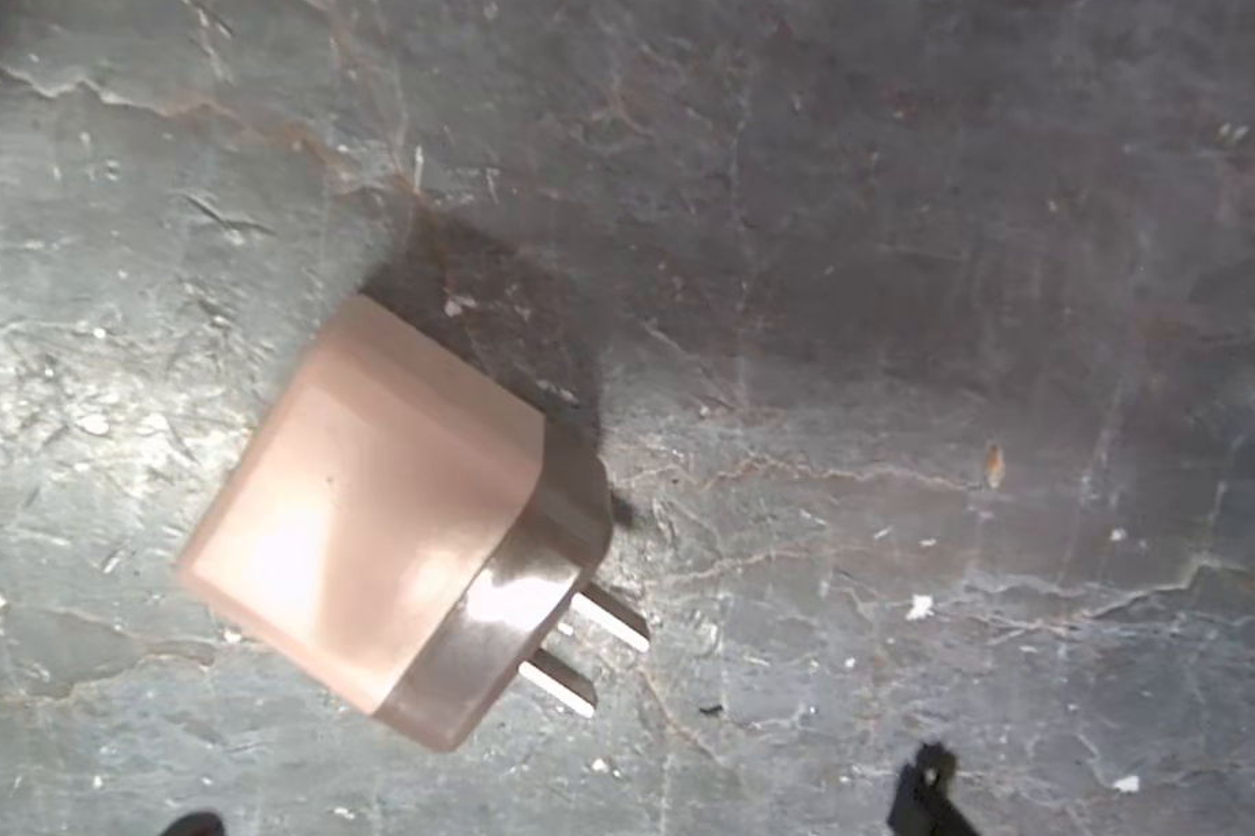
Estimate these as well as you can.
Tell me if the plug at x=400, y=539 is wider than 2 cm. Answer yes or no.
yes
Range to the plug at x=400, y=539? In centimetres, please.
11.6
